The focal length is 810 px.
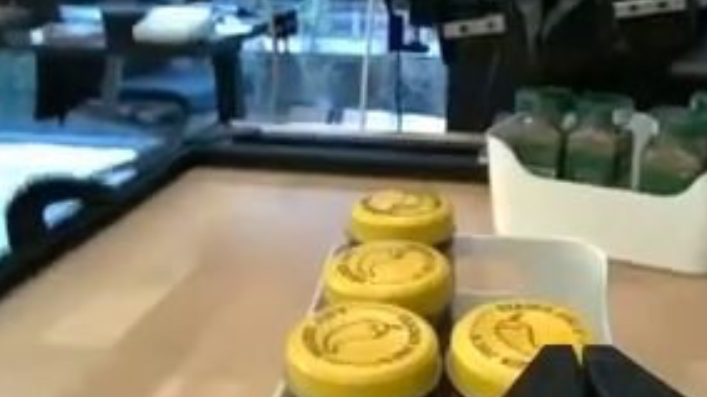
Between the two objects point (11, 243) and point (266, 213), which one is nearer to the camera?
point (11, 243)

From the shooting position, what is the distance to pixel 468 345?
25.0 cm

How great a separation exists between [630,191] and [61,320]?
384mm

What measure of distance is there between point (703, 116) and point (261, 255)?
33.7cm

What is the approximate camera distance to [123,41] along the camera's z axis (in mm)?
2159

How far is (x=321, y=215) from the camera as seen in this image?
2.265 ft

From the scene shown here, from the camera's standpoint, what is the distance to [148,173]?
2.484 ft

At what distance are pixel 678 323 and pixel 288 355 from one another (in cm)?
32.4

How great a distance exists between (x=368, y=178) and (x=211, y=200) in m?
0.15

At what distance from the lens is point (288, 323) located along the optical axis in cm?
51.2

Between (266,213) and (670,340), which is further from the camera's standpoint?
(266,213)

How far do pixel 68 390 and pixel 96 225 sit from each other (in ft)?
0.78

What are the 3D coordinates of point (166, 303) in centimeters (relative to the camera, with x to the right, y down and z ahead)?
(-11.9, 6.9, 54.6)

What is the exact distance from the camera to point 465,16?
0.59m

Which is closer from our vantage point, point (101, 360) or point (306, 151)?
point (101, 360)

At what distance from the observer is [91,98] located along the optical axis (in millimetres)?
3231

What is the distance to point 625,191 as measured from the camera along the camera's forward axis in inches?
21.83

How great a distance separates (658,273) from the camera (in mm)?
555

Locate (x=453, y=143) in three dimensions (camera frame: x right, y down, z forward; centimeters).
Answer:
(10.4, -5.6, 82.6)

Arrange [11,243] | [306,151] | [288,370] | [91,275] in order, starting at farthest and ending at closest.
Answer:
[306,151]
[11,243]
[91,275]
[288,370]

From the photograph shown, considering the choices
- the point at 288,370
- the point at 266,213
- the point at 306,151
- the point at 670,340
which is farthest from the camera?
the point at 306,151

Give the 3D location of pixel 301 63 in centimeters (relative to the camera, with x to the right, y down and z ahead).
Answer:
(-20.3, -55.7, 348.0)

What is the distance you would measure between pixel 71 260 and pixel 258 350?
20.3cm
